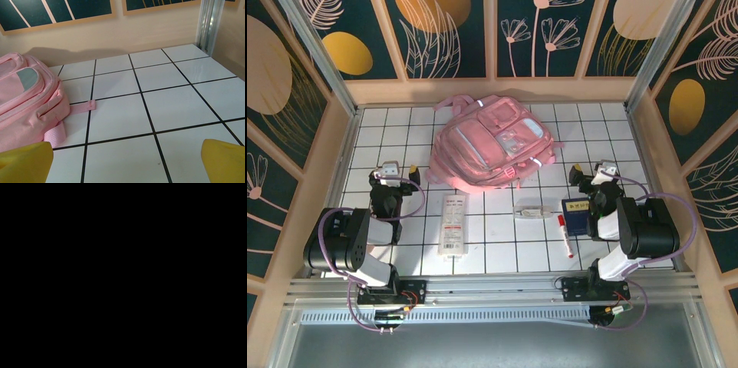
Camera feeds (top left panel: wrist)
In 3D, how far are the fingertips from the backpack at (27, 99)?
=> 20.2 centimetres
